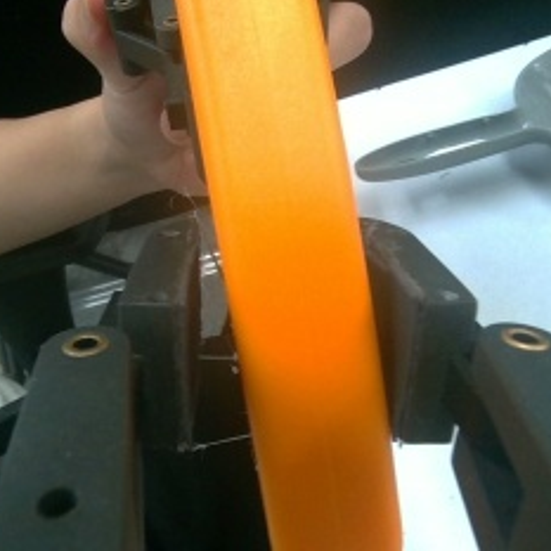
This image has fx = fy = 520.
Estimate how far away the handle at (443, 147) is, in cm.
32.8
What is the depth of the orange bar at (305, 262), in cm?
8.6
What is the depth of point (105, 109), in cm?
28.2
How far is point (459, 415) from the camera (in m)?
0.07
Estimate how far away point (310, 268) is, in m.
0.08
